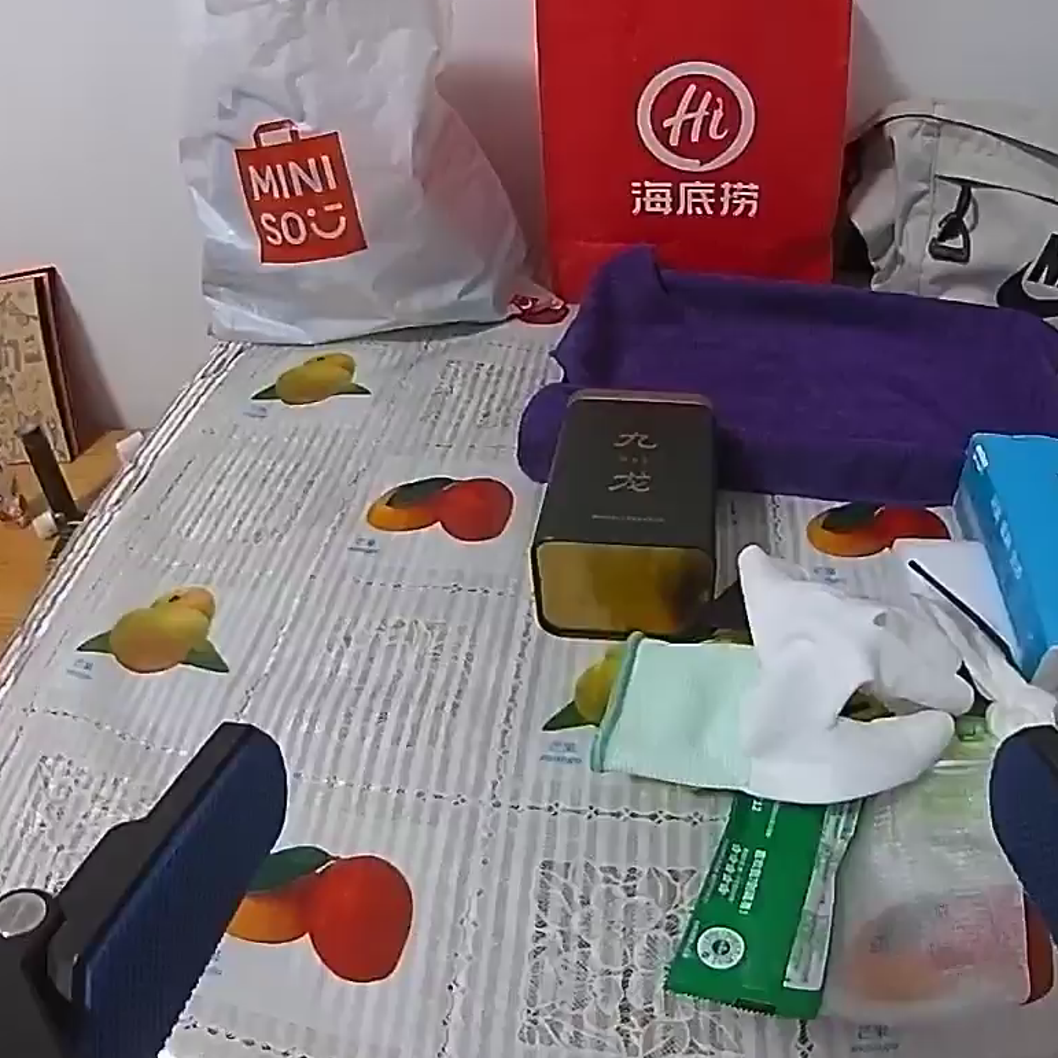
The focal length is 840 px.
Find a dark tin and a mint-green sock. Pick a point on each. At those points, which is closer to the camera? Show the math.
Dark tin: at (627, 501), depth ≈ 37.8 cm
Mint-green sock: at (675, 701), depth ≈ 32.7 cm
Depths: 32.7 < 37.8
Closer: mint-green sock
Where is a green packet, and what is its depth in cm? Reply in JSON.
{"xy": [773, 910], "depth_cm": 28.3}
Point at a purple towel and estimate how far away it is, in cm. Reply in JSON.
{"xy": [822, 372], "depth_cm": 58.6}
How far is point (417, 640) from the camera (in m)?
0.393
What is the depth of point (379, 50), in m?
0.471
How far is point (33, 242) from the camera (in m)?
0.711
